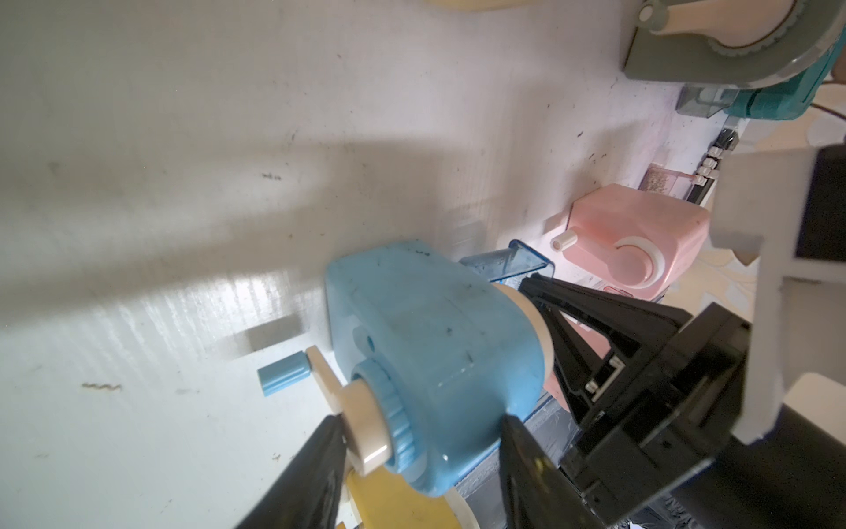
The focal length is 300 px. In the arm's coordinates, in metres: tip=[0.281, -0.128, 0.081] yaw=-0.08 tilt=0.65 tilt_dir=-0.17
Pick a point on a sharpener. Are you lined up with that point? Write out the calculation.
Sharpener: at (434, 347)
Where the gripper would land if it went straight down: (421, 430)
Error right in the picture ≈ 0.009 m
Error up in the picture ≈ 0.025 m
Picture right, in the arm's axes = (cos(yaw), sin(yaw)) = (cos(-0.08), sin(-0.08)) = (0.997, -0.080)
Picture up, in the arm's axes = (-sin(yaw), cos(yaw)) = (0.080, 0.997)
Move = error right × picture right + error up × picture up = 0.009 × (0.997, -0.080) + 0.025 × (0.080, 0.997) = (0.011, 0.024) m
Target = tip + move = (0.281, -0.128) + (0.011, 0.024) = (0.292, -0.104) m
Length of the move = √(0.011² + 0.024²) = 0.026 m
Lined up (within 0.02 m)? 0.026 ≥ 0.02, so no
